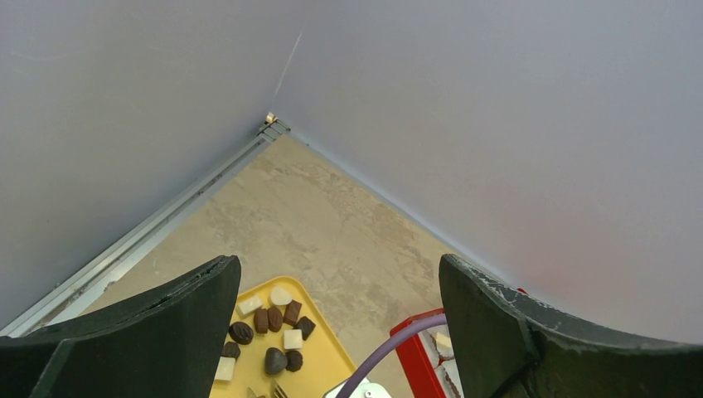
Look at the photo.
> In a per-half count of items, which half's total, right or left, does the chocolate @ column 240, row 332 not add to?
right
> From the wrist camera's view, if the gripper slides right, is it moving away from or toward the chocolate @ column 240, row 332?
away from
